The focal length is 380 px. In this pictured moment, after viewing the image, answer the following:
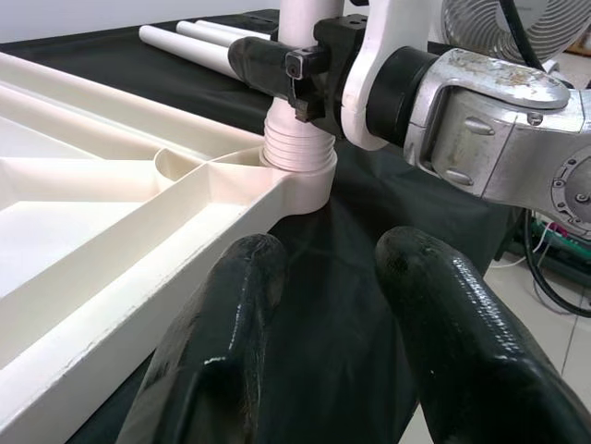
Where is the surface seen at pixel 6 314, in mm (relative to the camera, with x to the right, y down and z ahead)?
(-123, 40, 156)

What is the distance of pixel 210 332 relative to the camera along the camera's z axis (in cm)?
6.1

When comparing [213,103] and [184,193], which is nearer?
[184,193]

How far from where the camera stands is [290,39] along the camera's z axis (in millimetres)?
200

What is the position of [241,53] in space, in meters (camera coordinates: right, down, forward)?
(-0.034, -0.096, 0.219)

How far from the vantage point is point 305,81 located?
0.196 meters

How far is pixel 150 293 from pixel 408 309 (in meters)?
0.117

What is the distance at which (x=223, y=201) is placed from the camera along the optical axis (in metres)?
0.263

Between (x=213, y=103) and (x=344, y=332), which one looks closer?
(x=344, y=332)

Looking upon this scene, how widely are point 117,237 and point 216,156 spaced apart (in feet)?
0.367

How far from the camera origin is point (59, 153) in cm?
31.3

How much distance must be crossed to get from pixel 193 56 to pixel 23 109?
21.9 centimetres

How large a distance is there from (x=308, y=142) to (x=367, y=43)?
0.076 meters

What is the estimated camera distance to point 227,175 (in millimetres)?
255

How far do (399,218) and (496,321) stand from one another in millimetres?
238

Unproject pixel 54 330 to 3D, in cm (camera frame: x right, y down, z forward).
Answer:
(-11.7, 5.3, 17.8)

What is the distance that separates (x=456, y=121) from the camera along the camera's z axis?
163mm

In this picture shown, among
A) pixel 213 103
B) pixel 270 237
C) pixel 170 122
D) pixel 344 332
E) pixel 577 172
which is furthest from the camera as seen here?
pixel 213 103

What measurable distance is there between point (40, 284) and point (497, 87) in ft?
0.691

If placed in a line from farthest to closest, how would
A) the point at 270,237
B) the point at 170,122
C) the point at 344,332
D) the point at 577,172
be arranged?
1. the point at 170,122
2. the point at 344,332
3. the point at 577,172
4. the point at 270,237

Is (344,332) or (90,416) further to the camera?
(344,332)

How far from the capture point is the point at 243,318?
6.4 cm

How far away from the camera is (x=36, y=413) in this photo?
0.398 ft
